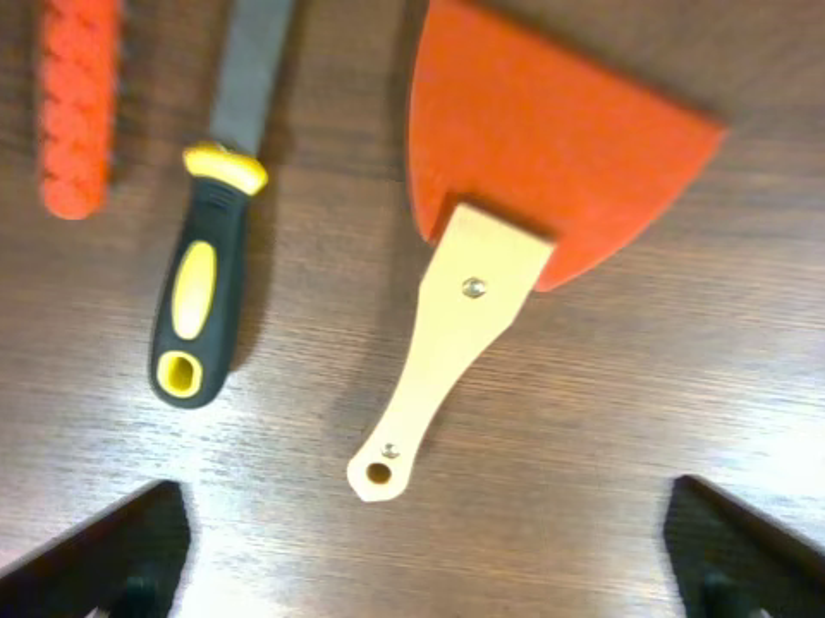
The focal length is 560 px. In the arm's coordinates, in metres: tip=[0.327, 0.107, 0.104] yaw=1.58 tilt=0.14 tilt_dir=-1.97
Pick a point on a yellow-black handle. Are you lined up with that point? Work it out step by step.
Yellow-black handle: pixel (195, 333)
Spot straight below the gripper: (470, 296)
Error right in the image ≈ -0.095 m
Error up in the image ≈ -0.016 m
Image right, in the arm's axes = (cos(yaw), sin(yaw)) = (cos(1.58), sin(1.58)) = (-0.009, 1.000)
Image up, in the arm's axes = (-sin(yaw), cos(yaw)) = (-1.000, -0.009)
Move = error right × image right + error up × image up = -0.095 × (-0.009, 1.000) + (-0.016) × (-1.000, -0.009) = (0.017, -0.095) m
Goal = tip + move = (0.327, 0.107) + (0.017, -0.095) = (0.344, 0.012) m
Length of the move = √(0.017² + (-0.095)²) = 0.097 m
Lined up (within 0.02 m)? 0.097 ≥ 0.02, so no
